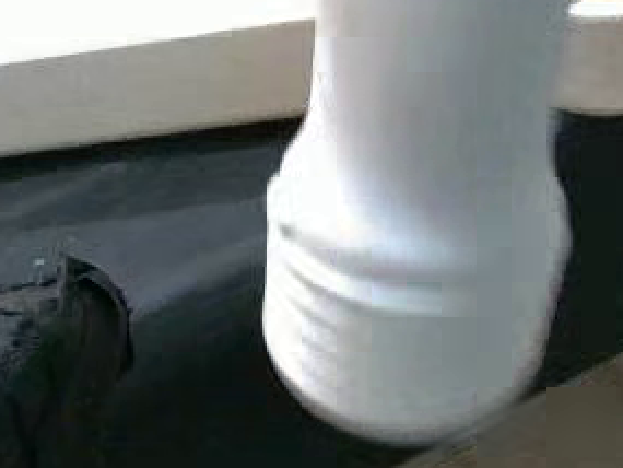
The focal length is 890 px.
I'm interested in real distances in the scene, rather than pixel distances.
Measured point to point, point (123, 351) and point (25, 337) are 1.0 in apart.
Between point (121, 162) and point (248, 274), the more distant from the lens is point (121, 162).
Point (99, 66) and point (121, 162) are 1.0 in apart.
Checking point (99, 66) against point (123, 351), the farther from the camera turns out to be point (99, 66).
